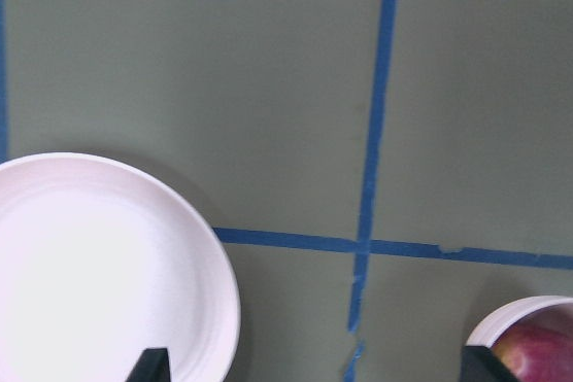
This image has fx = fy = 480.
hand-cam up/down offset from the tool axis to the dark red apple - 6.1 centimeters down
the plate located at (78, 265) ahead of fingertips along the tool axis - 15.8 centimeters
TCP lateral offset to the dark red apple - 15.3 centimeters to the right
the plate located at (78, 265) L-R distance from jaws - 14.7 centimeters to the left
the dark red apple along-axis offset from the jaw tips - 12.6 centimeters
